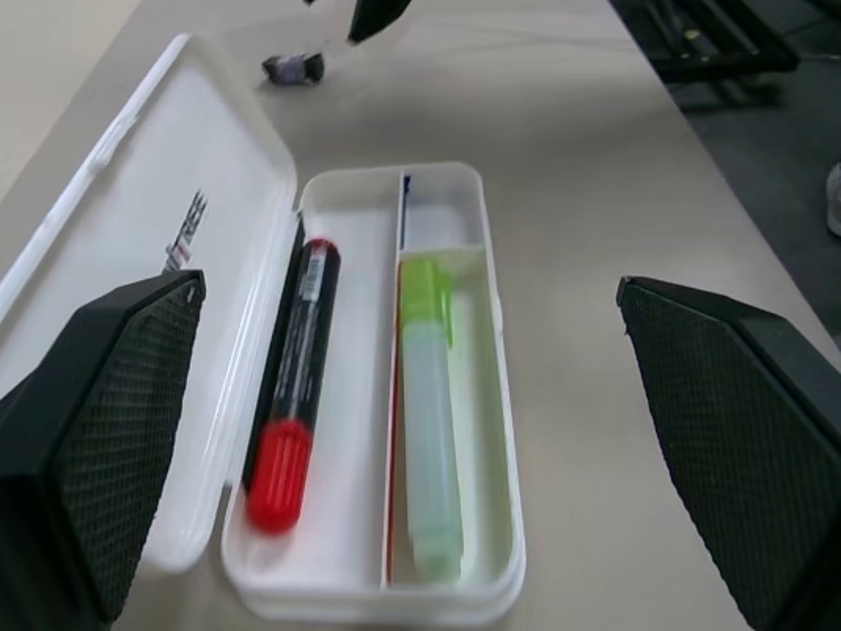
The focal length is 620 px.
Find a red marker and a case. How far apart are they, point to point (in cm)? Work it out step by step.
Red marker: at (286, 435), depth ≈ 20.6 cm
Case: at (186, 183), depth ≈ 21.4 cm
Gap across the image ≈ 9.2 cm
Depth gap = 21.4 - 20.6 = 0.8 cm
Distance = √(gap across the image² + depth gap²) = √(9.2² + 0.8²) = 9.2 cm
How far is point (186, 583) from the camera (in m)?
0.192
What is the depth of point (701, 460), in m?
0.076
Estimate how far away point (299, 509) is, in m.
0.197
